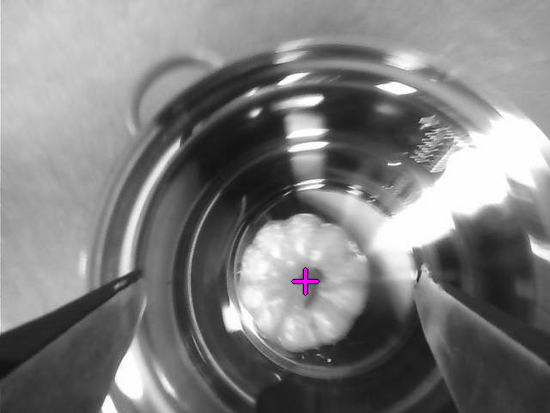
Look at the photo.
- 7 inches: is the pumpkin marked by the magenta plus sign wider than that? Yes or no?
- no
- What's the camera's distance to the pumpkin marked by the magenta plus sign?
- 7.9 inches
